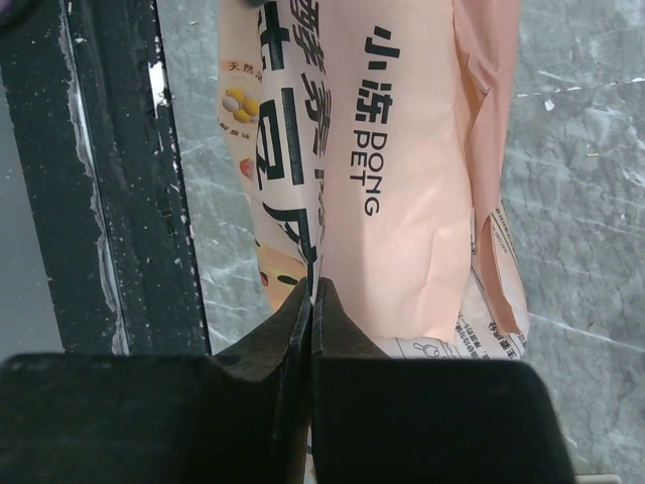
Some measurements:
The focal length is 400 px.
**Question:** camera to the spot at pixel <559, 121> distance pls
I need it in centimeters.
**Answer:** 26.0

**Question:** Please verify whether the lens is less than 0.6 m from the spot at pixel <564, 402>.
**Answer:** yes

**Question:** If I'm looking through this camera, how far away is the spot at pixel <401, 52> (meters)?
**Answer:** 0.146

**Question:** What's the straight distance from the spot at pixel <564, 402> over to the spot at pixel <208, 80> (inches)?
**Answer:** 13.6

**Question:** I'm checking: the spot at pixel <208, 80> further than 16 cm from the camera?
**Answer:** yes

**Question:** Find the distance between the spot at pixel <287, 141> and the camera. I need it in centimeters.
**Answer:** 10.8

